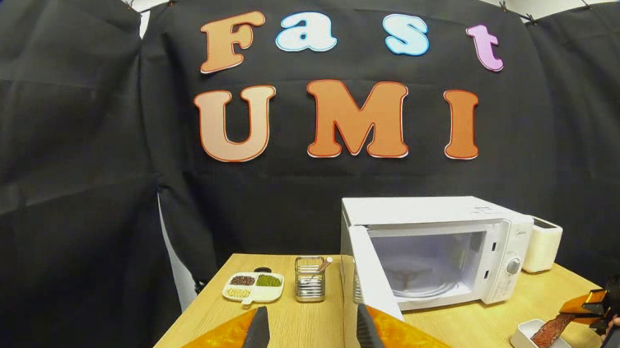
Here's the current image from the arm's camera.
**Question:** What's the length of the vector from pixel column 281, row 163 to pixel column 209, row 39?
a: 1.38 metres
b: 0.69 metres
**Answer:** b

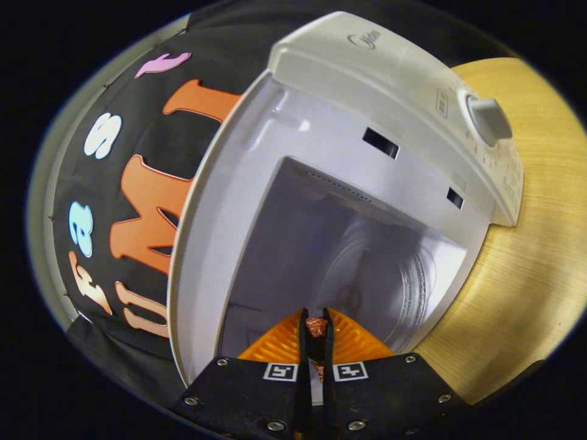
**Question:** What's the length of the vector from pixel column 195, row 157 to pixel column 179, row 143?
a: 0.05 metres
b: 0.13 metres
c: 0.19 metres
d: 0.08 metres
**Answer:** d

